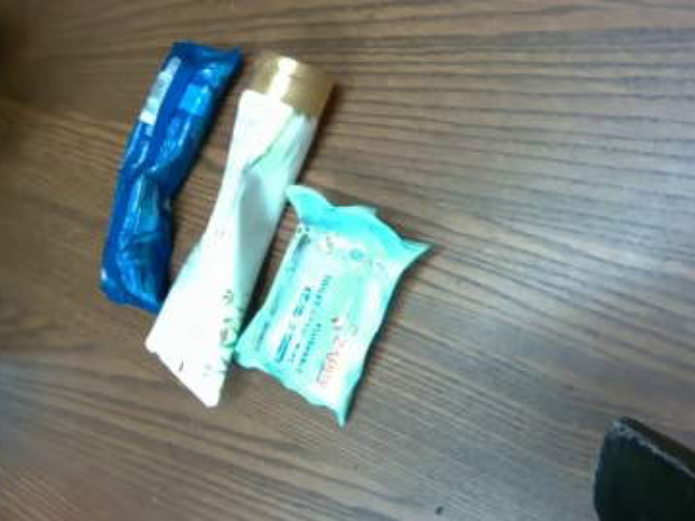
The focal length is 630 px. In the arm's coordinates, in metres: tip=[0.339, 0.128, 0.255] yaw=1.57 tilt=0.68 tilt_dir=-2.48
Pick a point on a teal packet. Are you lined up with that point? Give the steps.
Teal packet: pixel (305, 340)
Spot straight below the gripper: (515, 328)
Gap right in the picture ≈ -0.108 m
Gap up in the picture ≈ -0.009 m
Picture right, in the arm's axes = (cos(yaw), sin(yaw)) = (cos(1.57), sin(1.57)) = (0.001, 1.000)
Picture up, in the arm's axes = (-sin(yaw), cos(yaw)) = (-1.000, 0.001)
Move = gap right · picture right + gap up · picture up = -0.108 · (0.001, 1.000) + (-0.009) · (-1.000, 0.001) = (0.009, -0.108) m
Goal = tip + move = (0.339, 0.128) + (0.009, -0.108) = (0.348, 0.020) m
Length of the move = √(0.009² + (-0.108)²) = 0.108 m
Lined up (within 0.02 m)? 0.108 ≥ 0.02, so no
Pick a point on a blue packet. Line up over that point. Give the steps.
Blue packet: pixel (199, 68)
Spot straight below the gripper: (515, 328)
Gap right in the picture ≈ -0.192 m
Gap up in the picture ≈ 0.164 m
Picture right, in the arm's axes = (cos(yaw), sin(yaw)) = (cos(1.57), sin(1.57)) = (0.001, 1.000)
Picture up, in the arm's axes = (-sin(yaw), cos(yaw)) = (-1.000, 0.001)
Move = gap right · picture right + gap up · picture up = -0.192 · (0.001, 1.000) + 0.164 · (-1.000, 0.001) = (-0.164, -0.192) m
Goal = tip + move = (0.339, 0.128) + (-0.164, -0.192) = (0.175, -0.064) m
Length of the move = √((-0.164)² + (-0.192)²) = 0.253 m
Lined up before the move (within 0.02 m)? 0.253 ≥ 0.02, so no
